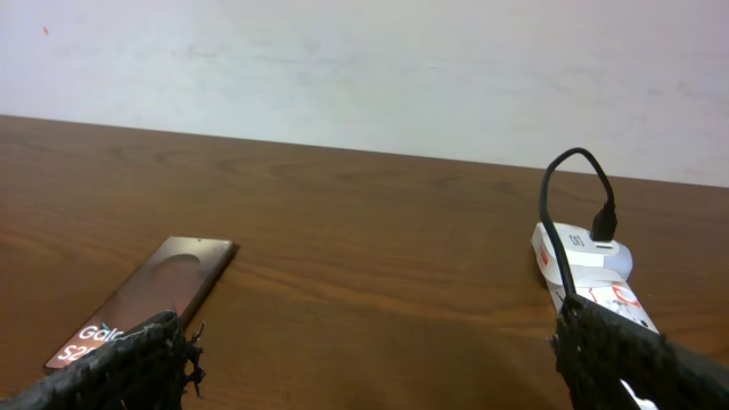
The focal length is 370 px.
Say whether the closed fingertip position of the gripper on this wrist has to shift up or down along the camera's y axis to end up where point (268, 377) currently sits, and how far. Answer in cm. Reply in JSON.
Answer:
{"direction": "down", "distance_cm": 8.9}

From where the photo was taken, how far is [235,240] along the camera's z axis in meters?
0.398

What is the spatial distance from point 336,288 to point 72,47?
25.52 inches

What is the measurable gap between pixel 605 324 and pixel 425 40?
1.670 ft

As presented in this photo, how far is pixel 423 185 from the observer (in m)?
0.513

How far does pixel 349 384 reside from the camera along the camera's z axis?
25.7cm

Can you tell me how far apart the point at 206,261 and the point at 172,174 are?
0.781 ft

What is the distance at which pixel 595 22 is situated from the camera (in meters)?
0.467

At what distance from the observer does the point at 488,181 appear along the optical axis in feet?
1.723

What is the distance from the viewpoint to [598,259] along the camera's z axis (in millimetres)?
293

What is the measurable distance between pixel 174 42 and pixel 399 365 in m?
0.587

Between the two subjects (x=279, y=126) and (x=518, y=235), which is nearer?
(x=518, y=235)

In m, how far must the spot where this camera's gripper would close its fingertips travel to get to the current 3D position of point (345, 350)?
0.201

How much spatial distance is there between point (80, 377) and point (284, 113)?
0.579 metres

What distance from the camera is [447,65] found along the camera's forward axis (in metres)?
0.526

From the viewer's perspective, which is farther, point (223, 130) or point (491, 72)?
point (223, 130)

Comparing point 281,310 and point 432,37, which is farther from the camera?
point 432,37

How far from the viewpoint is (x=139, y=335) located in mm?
78

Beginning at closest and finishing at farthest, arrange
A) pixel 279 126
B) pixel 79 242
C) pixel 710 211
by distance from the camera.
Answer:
pixel 79 242, pixel 710 211, pixel 279 126

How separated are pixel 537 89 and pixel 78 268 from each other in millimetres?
593

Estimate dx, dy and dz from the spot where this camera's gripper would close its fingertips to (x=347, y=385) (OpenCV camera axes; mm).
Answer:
(-9, 92, 161)

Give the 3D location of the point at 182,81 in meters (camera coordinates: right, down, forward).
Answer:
(-0.298, -0.203, 0.615)

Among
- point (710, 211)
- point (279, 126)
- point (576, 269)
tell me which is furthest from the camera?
point (279, 126)

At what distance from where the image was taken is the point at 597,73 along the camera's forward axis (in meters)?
0.495

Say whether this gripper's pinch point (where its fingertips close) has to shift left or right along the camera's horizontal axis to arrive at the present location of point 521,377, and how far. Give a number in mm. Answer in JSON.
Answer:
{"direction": "right", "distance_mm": 114}

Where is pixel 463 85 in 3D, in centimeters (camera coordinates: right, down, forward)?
(14.8, -17.0, 53.6)

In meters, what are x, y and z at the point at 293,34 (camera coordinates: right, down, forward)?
(-0.100, -0.249, 0.544)
